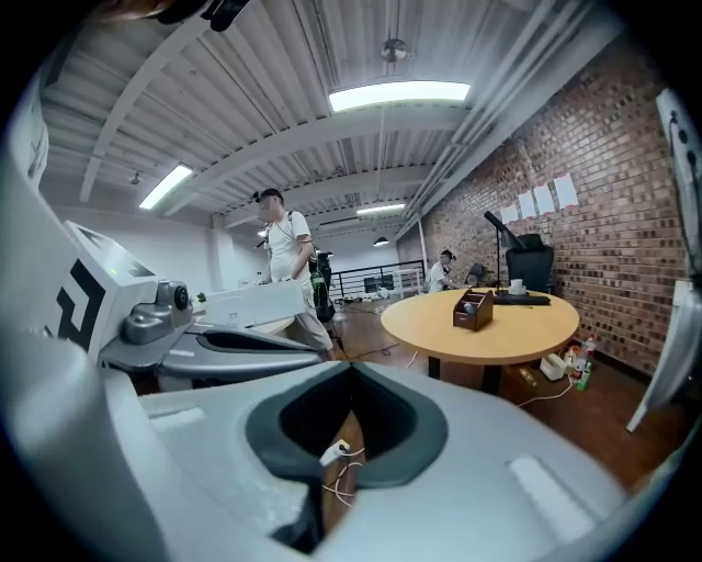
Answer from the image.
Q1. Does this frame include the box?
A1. Yes

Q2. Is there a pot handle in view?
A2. No

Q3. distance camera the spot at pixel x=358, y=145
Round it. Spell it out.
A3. Eight feet

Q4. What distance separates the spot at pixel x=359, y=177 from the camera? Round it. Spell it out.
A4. Ten feet

